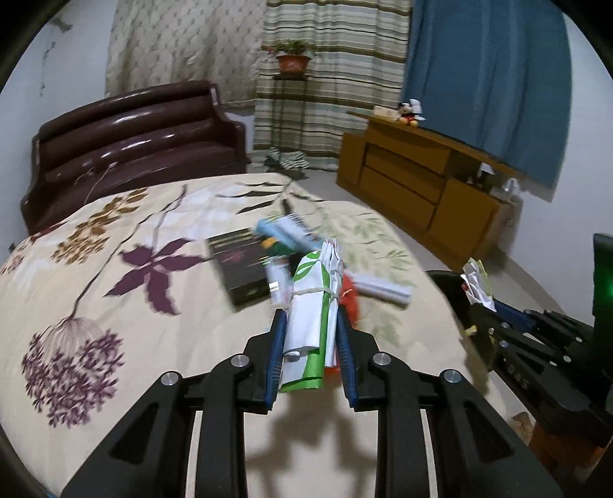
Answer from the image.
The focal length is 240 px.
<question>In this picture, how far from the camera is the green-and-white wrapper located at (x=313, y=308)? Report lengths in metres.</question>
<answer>0.108 m</answer>
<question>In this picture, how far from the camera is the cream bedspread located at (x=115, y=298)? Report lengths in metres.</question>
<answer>0.184 m</answer>
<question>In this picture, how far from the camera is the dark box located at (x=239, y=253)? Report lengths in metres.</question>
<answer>0.232 m</answer>
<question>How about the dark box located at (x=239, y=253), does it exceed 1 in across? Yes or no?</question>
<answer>yes</answer>
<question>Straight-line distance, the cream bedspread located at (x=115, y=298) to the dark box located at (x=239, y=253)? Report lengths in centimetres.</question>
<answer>15.0 cm</answer>
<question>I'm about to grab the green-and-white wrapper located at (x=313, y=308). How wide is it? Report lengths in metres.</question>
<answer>0.023 m</answer>
